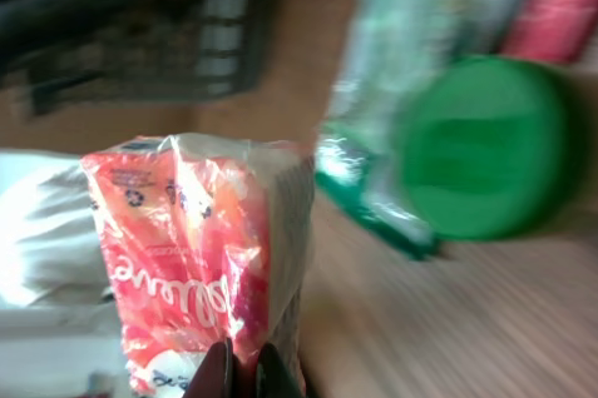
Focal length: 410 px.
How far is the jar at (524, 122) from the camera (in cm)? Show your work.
Actual span: about 5.4 cm
Edge pixels: (524, 61), (524, 235)
Span in the image = 235 - 61 = 174 px
Distance from the camera = focal length * actual span / span in the image = 410 * 5.4 / 174 = 12.7 cm
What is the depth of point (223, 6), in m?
0.465
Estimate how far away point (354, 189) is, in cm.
31.0
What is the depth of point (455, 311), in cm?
24.2
